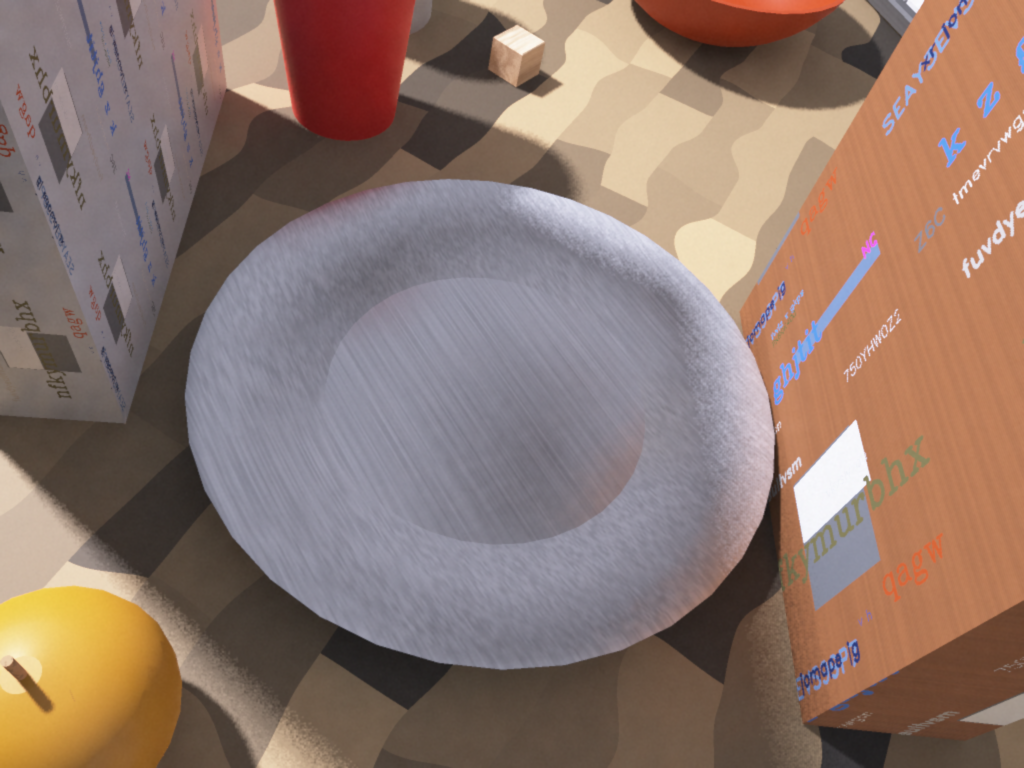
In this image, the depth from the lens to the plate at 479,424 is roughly 31.0 centimeters.
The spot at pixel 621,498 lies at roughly 30.0 centimeters from the camera.
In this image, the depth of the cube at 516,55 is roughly 43.5 centimeters.
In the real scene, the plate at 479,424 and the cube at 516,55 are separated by 22.9 centimeters, point to point.
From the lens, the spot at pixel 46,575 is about 25.5 centimeters away.
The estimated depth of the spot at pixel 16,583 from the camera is 25.2 centimeters.
